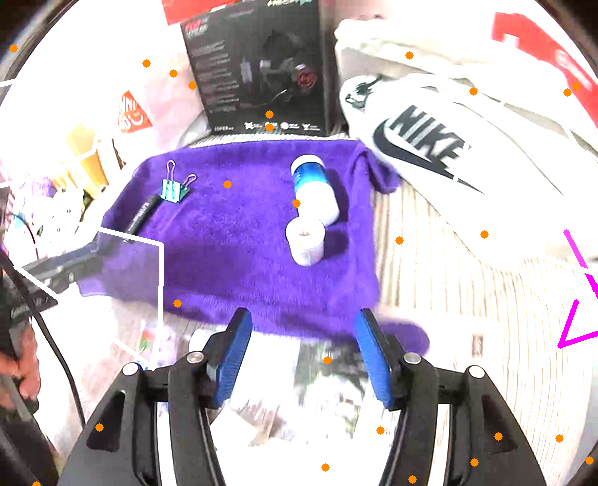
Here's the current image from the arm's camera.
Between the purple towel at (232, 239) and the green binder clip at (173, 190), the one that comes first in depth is the purple towel.
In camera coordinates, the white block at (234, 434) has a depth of 11.2cm.
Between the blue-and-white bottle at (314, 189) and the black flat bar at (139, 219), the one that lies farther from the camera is the black flat bar.
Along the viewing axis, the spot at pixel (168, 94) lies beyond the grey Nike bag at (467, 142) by 10.6cm.
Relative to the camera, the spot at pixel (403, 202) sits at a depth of 23.5cm.
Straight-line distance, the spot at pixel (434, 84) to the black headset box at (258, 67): 22.6cm.
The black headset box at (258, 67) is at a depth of 23.4cm.
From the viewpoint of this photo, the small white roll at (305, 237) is 17.6cm away.
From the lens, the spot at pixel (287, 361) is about 15.9cm away.
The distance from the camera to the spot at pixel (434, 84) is 15.6cm.
